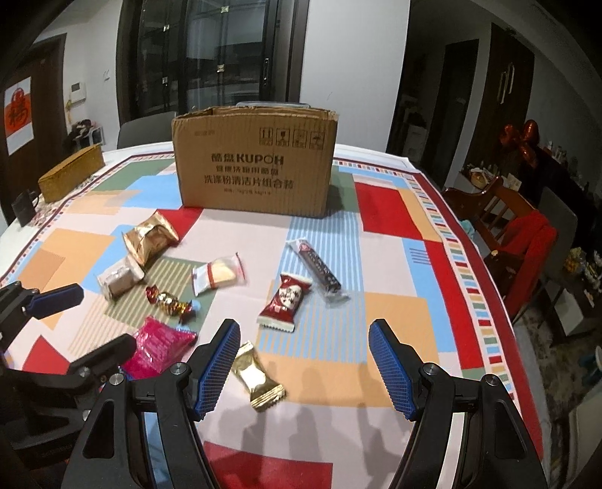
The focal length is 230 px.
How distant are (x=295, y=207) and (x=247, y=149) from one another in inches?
4.30

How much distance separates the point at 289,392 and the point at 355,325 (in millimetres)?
92

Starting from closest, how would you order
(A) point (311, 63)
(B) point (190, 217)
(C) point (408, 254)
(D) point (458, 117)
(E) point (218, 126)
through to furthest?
(E) point (218, 126)
(C) point (408, 254)
(B) point (190, 217)
(A) point (311, 63)
(D) point (458, 117)

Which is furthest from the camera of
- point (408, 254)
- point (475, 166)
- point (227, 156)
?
point (475, 166)

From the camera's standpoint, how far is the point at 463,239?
34.5 centimetres

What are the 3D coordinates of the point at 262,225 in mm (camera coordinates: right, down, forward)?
(-61, -48, 325)

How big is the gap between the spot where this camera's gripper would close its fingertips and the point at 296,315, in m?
0.097

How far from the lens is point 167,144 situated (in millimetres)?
675

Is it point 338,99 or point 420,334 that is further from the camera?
point 338,99

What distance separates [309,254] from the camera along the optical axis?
0.265m

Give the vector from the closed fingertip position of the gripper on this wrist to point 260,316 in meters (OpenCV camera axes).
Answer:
(-0.042, 0.017, 0.077)

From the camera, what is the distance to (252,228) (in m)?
0.320

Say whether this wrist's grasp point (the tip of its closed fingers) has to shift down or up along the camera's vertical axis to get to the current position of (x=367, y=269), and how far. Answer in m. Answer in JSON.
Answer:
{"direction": "up", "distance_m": 0.024}

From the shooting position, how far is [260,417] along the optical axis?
147 mm

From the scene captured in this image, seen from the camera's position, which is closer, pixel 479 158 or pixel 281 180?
pixel 281 180

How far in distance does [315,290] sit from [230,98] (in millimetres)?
1649

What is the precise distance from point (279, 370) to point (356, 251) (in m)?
0.182

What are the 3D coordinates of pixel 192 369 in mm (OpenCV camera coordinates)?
(-43, 42, 74)

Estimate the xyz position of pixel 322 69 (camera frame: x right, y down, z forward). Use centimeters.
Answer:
(10.4, -112.0, 102.9)

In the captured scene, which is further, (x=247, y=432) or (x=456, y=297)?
(x=456, y=297)

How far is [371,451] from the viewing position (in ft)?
0.423

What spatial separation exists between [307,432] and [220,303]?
14.9cm

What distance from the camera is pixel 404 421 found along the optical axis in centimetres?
14.6

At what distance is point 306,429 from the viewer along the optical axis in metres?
0.143

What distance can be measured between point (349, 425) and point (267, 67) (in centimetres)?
168.4

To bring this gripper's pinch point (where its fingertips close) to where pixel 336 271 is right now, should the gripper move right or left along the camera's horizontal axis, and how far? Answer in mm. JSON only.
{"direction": "right", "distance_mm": 36}

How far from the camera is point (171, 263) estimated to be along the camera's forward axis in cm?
25.7
